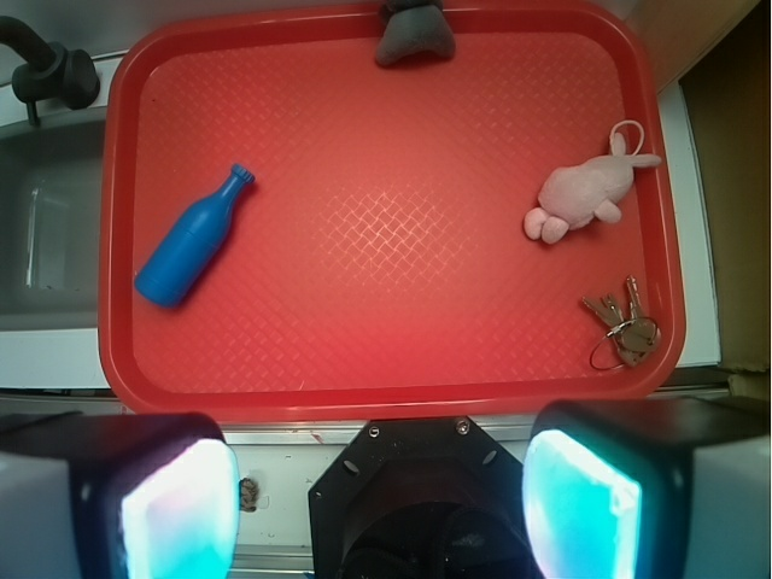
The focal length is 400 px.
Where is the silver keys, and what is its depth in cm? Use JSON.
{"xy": [621, 325], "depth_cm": 27.1}
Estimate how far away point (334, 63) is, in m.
0.304
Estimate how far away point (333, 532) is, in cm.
23.8
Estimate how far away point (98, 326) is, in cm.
27.8
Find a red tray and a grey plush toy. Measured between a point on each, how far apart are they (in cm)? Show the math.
Red tray: at (387, 261), depth ≈ 28.7 cm
Grey plush toy: at (414, 30), depth ≈ 28.2 cm
Gap in the image plane ≈ 17.0 cm
Depth gap = 28.7 - 28.2 = 0.5 cm
Distance = √(gap in the image plane² + depth gap²) = √(17.0² + 0.5²) = 17.0 cm
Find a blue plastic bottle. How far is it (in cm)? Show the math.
Pixel: (188, 240)
Edges: (150, 301), (245, 168)
Apparent span = √((245 - 150)² + (301 - 168)²) = 163 px
Real span ≈ 11.4 cm
Distance = focal length × real span / apparent span = 400 × 11.4 / 163 = 28.0 cm
